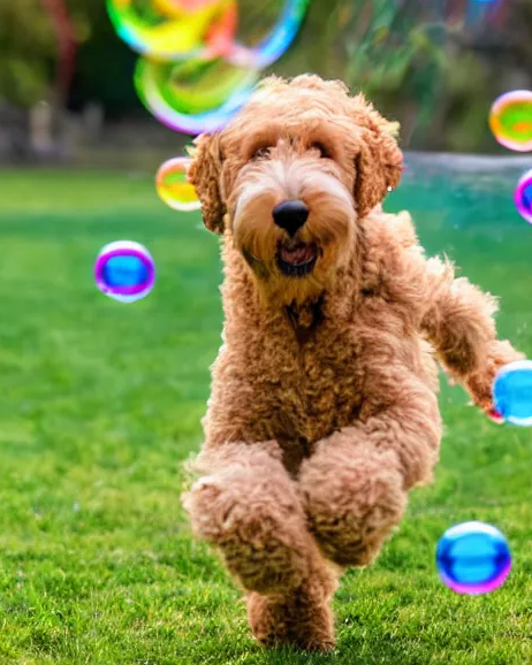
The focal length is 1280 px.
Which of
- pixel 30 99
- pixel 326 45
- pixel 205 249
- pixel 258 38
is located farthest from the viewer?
pixel 30 99

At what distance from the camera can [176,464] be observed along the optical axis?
25.0 ft

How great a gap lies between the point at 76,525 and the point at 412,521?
166 cm

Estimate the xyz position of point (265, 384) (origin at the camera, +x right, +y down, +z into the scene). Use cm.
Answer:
(0, 17, 417)

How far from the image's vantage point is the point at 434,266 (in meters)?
4.75

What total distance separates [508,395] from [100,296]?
1121 centimetres

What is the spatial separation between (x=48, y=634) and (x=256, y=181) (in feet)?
6.26

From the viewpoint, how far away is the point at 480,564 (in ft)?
12.4

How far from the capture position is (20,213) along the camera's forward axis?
2776 centimetres

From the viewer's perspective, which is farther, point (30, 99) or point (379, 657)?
point (30, 99)

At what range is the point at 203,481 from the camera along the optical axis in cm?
384

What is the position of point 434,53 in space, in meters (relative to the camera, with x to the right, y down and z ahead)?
(1.24, -2.06, 9.47)

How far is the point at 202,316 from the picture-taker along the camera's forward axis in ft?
44.0

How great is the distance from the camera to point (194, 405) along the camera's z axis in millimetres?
9249

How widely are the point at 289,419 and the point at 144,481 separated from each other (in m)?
3.30

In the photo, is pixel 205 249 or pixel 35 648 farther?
pixel 205 249

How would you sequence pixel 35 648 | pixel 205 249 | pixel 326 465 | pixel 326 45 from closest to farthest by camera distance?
1. pixel 326 465
2. pixel 35 648
3. pixel 326 45
4. pixel 205 249

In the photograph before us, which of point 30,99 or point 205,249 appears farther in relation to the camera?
point 30,99

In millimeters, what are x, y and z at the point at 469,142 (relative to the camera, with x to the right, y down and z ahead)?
(1996, -1872, 12613)

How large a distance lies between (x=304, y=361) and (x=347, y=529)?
0.68 meters

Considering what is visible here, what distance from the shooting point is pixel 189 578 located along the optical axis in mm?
5502

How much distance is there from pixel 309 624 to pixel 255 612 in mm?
210

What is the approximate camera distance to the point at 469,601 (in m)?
4.94
